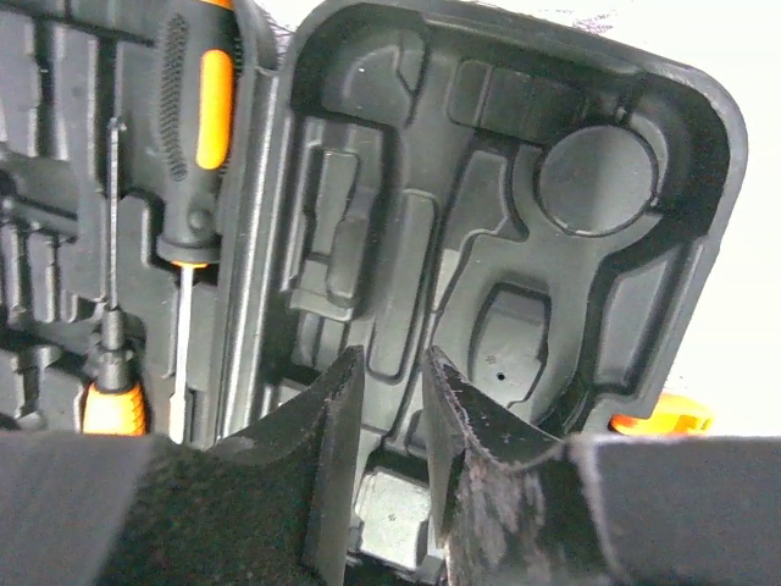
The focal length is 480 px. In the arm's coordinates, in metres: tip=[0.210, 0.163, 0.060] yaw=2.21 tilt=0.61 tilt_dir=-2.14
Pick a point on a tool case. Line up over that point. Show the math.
Tool case: at (492, 186)
Going straight down, the gripper lands at: (421, 313)
Offset right in the image ≈ 0.025 m
Offset up in the image ≈ 0.050 m
Image right, in the arm's axes = (cos(yaw), sin(yaw)) = (cos(2.21), sin(2.21)) = (-0.597, 0.803)
Image up, in the arm's axes = (-sin(yaw), cos(yaw)) = (-0.803, -0.597)
Move = offset right × image right + offset up × image up = 0.025 × (-0.597, 0.803) + 0.050 × (-0.803, -0.597) = (-0.055, -0.010) m
New position = tip + move = (0.210, 0.163) + (-0.055, -0.010) = (0.155, 0.153) m
Distance to move = √((-0.055)² + (-0.010)²) = 0.056 m
Lined up before moving (within 0.02 m)? 0.056 ≥ 0.02, so no
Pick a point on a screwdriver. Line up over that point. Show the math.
Screwdriver: at (199, 36)
Going straight down, the gripper lands at: (421, 313)
Offset right in the image ≈ -0.072 m
Offset up in the image ≈ 0.099 m
Image right, in the arm's axes = (cos(yaw), sin(yaw)) = (cos(2.21), sin(2.21)) = (-0.597, 0.803)
Image up, in the arm's axes = (-sin(yaw), cos(yaw)) = (-0.803, -0.597)
Move = offset right × image right + offset up × image up = -0.072 × (-0.597, 0.803) + 0.099 × (-0.803, -0.597) = (-0.037, -0.117) m
New position = tip + move = (0.210, 0.163) + (-0.037, -0.117) = (0.173, 0.046) m
Distance to move = √((-0.037)² + (-0.117)²) = 0.123 m
Lined up before moving (within 0.02 m)? 0.123 ≥ 0.02, so no
